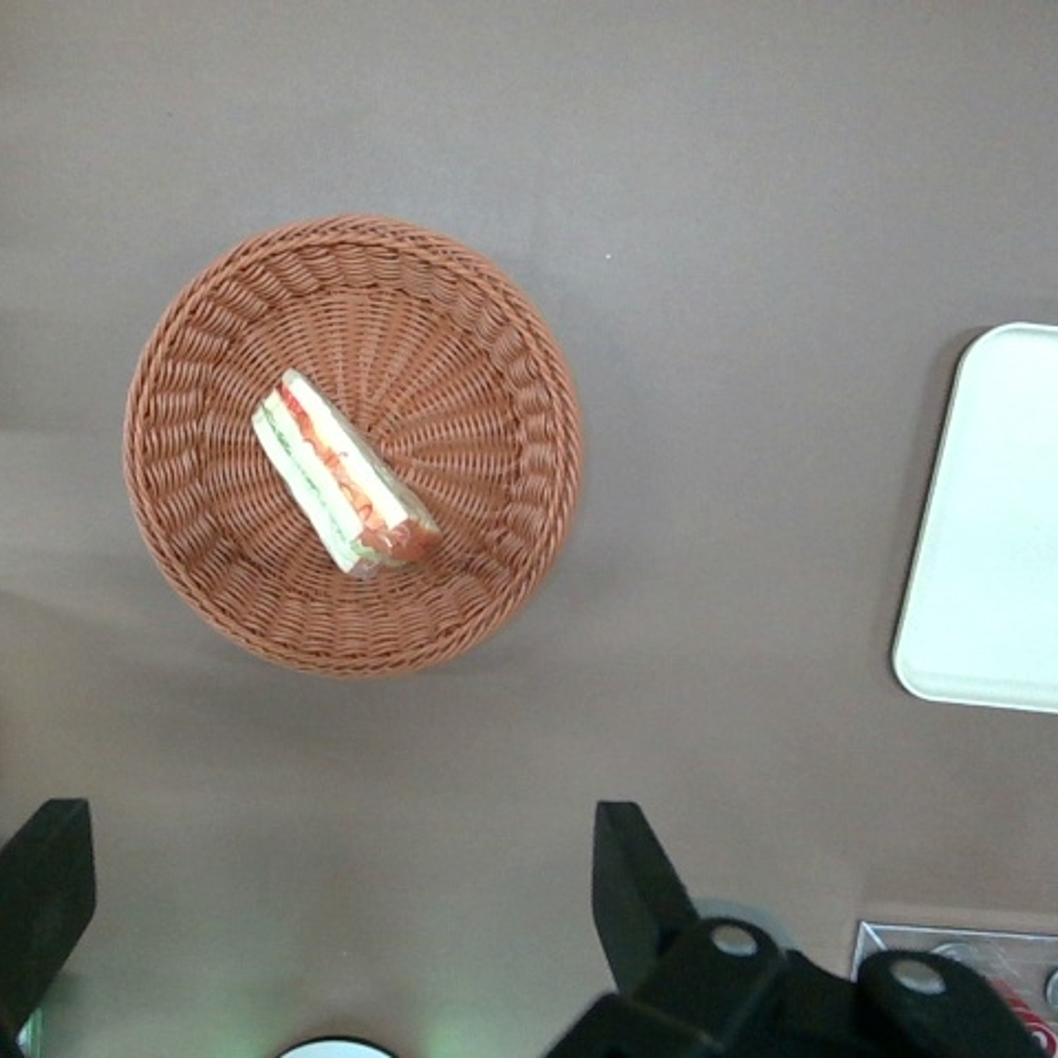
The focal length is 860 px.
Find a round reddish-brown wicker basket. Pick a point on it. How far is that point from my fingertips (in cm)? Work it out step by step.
Where the fingertips would meet: pixel (350, 814), depth ≈ 16.3 cm
Round reddish-brown wicker basket: pixel (192, 532), depth ≈ 58.3 cm
Ahead = object depth − fingertip depth = 58.3 − 16.3 = 42.0 cm
Right of the fingertips ≈ -13.8 cm
Down from the fingertips ≈ -5.8 cm
Total distance = √(ahead² + right² + down²) = √(42.0² + (-13.8)² + (-5.8)²) = 44.6 cm
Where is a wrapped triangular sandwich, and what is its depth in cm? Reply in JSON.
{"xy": [344, 472], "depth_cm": 50.2}
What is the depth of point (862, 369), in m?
0.574
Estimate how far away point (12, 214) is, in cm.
57.0
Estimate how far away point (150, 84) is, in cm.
55.1
